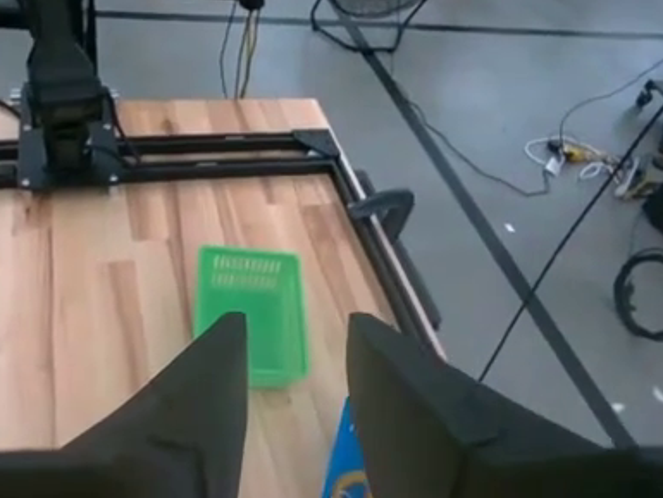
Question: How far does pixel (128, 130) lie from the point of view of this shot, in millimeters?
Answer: around 776 mm

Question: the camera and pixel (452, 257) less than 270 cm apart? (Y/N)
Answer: Y

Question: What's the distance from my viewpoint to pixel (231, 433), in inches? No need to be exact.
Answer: around 3 in

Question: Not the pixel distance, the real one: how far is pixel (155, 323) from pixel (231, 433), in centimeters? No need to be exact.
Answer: around 55 cm

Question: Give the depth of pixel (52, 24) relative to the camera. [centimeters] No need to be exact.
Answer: around 55 cm

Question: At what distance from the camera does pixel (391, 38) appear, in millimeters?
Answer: around 3088 mm

